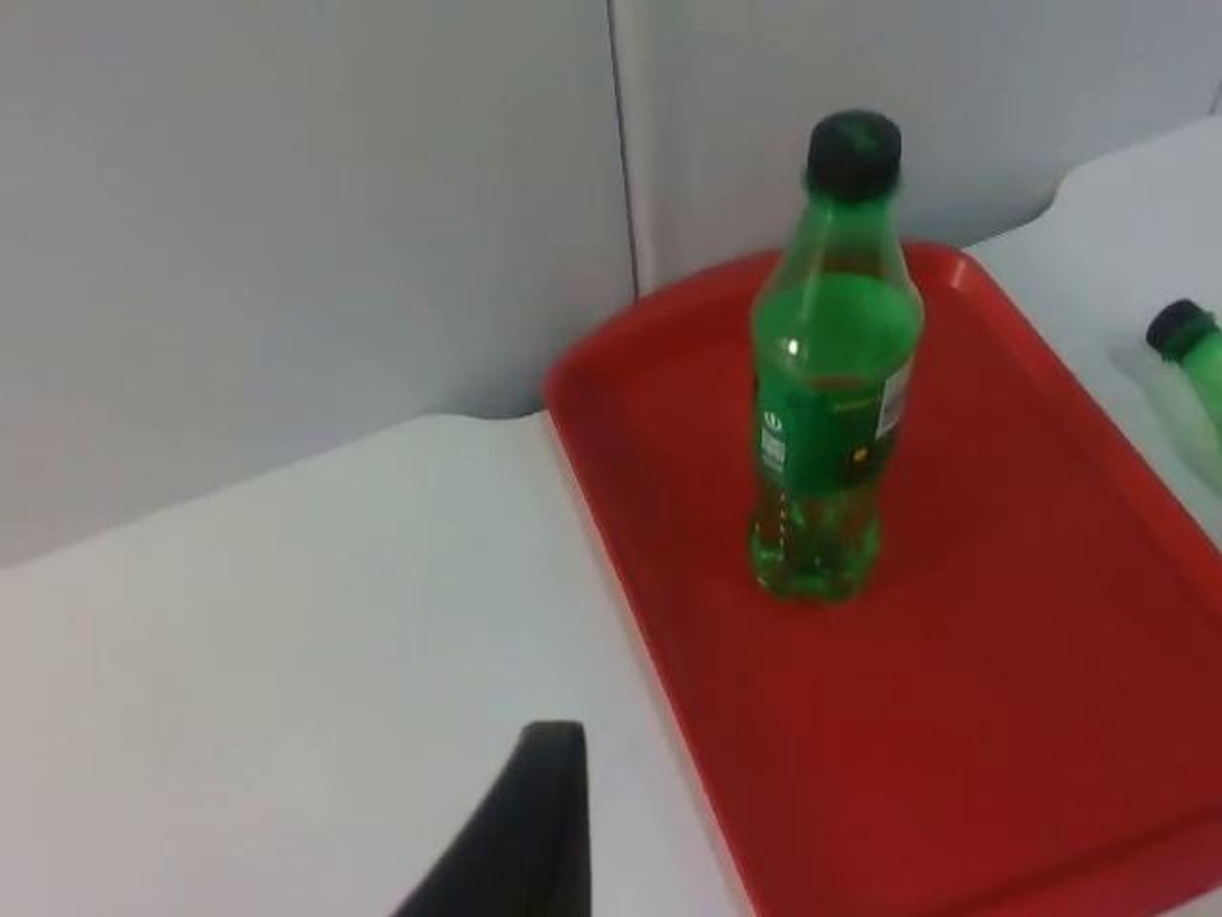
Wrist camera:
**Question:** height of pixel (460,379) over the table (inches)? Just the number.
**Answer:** 0.8

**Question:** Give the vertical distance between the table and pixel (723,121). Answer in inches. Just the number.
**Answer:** 5.0

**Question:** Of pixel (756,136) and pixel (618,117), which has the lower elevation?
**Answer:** pixel (756,136)

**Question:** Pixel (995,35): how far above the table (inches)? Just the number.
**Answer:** 4.9

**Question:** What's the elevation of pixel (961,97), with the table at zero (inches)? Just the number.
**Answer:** 3.6

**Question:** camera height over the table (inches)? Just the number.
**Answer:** 18.3

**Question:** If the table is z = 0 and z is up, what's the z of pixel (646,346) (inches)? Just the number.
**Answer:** 0.7

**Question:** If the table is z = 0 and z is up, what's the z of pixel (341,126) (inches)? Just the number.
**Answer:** 7.3

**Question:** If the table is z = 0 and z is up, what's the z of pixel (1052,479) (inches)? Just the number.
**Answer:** 0.0

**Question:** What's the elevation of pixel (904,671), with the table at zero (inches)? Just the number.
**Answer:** 0.0

